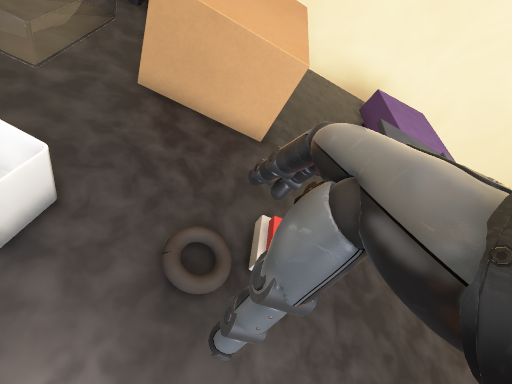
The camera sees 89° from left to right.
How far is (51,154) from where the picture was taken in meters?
0.337

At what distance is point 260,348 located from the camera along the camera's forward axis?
0.315 metres

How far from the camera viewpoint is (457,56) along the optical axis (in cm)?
100.4

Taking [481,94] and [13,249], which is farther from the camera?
[481,94]

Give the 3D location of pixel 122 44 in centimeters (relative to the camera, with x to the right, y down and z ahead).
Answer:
(-27.3, -30.2, 53.3)

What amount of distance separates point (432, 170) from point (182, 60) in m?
0.467

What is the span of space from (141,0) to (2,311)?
72.6 centimetres

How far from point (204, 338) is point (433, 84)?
4.220 ft

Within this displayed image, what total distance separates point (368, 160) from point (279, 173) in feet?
0.305

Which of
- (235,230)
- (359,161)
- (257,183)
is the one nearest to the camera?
(359,161)

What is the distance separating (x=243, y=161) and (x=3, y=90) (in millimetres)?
360

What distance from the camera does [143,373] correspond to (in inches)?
9.99

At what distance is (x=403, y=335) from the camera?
426 millimetres

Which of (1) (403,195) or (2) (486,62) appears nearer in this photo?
(1) (403,195)

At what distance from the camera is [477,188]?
6.2cm

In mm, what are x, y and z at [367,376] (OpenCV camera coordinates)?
(153, 253, 357)

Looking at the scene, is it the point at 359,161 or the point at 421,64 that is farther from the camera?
the point at 421,64

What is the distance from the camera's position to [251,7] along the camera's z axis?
463 millimetres

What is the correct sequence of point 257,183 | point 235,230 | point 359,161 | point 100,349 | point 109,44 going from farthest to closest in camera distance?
point 109,44 → point 235,230 → point 100,349 → point 257,183 → point 359,161

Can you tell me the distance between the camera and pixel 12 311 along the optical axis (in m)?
0.237

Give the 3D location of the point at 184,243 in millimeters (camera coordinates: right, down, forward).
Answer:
(-90, 65, 329)

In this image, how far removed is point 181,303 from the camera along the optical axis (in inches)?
11.99

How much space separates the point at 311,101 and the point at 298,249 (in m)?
0.769
